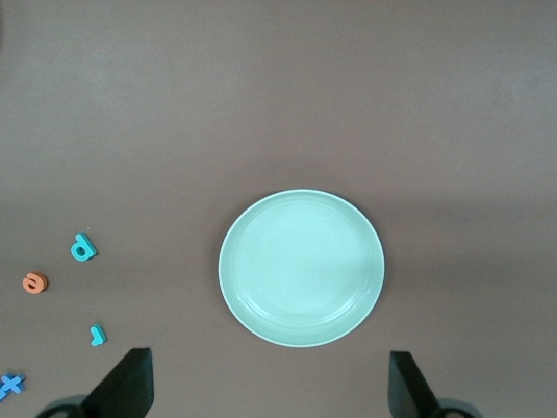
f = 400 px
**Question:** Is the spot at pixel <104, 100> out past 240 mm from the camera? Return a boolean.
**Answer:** true

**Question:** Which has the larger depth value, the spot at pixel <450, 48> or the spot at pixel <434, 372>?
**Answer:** the spot at pixel <434, 372>

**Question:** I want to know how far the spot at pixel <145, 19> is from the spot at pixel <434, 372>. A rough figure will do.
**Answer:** 564 mm

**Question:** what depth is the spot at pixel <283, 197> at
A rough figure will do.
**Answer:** 474 mm

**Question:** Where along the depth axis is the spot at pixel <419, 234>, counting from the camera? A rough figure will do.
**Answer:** 490 mm

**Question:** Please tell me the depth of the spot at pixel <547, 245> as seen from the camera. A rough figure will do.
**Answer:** 485 mm

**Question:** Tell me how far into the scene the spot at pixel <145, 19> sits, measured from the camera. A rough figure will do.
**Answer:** 459 mm

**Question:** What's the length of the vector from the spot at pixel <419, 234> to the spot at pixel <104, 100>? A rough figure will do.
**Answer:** 407 mm

